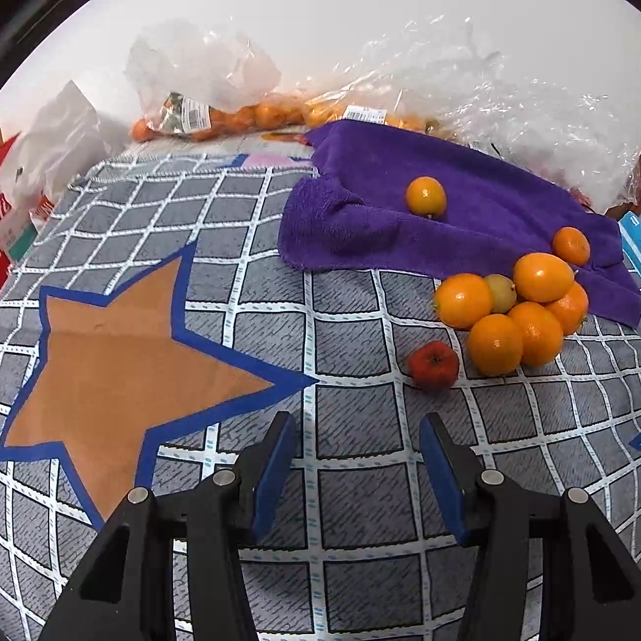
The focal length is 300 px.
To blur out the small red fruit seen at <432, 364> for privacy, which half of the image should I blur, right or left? right
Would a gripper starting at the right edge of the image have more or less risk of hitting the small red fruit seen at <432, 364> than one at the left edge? more
